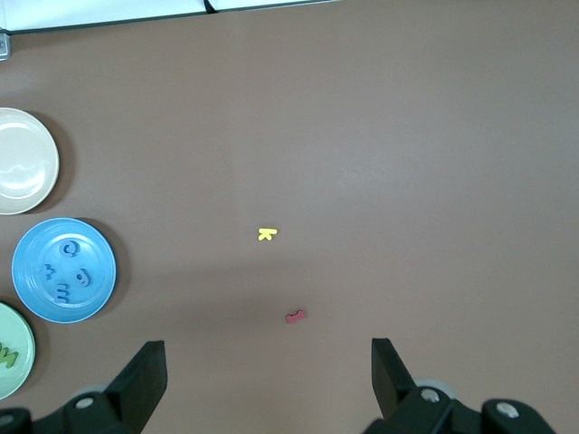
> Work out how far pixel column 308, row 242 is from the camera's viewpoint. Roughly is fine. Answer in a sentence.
The camera is separated from pixel column 308, row 242 by 655 mm.
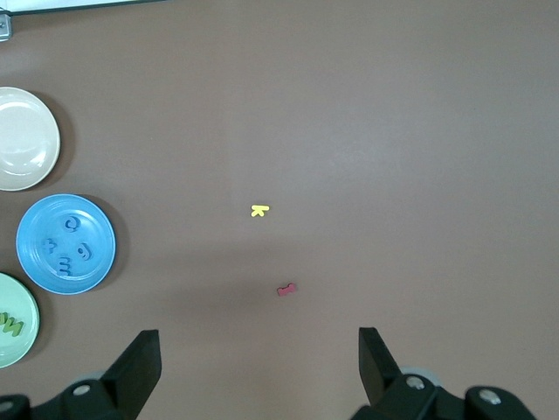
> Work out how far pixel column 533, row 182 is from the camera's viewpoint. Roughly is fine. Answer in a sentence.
The camera is separated from pixel column 533, row 182 by 640 mm.
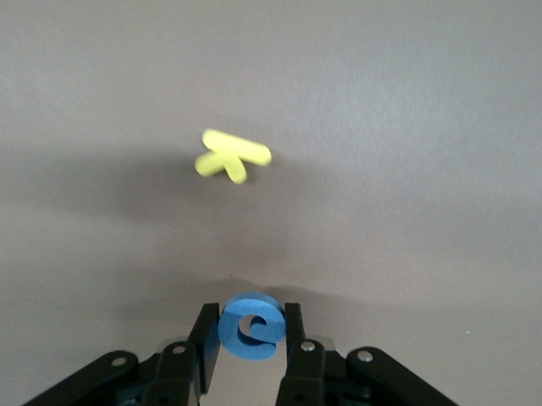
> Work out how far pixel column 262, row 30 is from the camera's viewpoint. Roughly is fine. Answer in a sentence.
The camera is separated from pixel column 262, row 30 by 158 mm.
